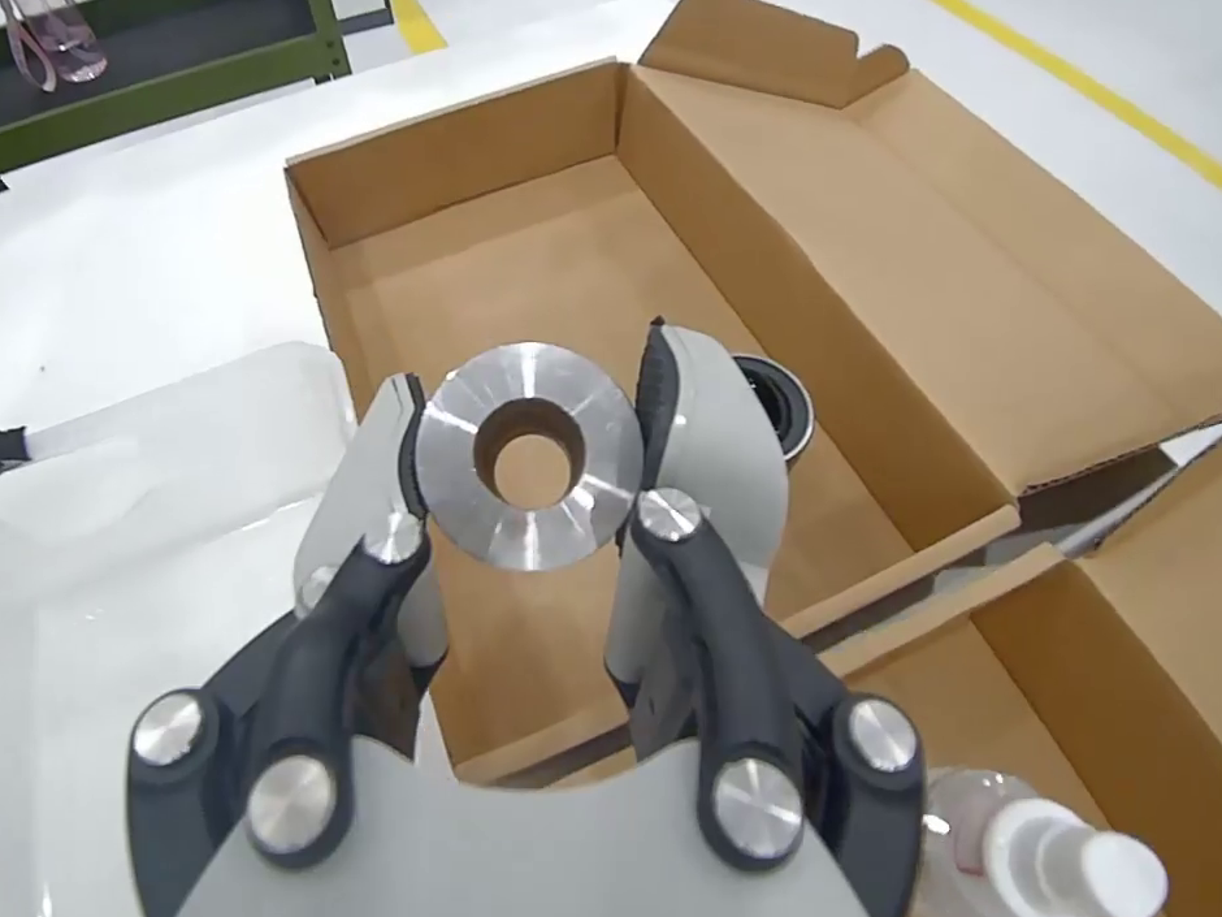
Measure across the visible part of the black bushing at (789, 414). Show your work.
Physical size ~ 4.1 cm
Endpoints: (761, 357), (806, 448)
Size in pixels = sqrt((806 - 761)**2 + (448 - 357)**2) = 102 px
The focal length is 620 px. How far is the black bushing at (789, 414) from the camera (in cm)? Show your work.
Depth = focal length * physical size / size in pixels = 620 * 4.1 / 102 = 24.9 cm
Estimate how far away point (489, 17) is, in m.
1.764
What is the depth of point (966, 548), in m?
0.205
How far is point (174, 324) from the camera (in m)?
0.382
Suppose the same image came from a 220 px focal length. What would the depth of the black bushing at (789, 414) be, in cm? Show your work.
Depth = focal length * physical size / size in pixels = 220 * 4.1 / 102 = 8.8 cm
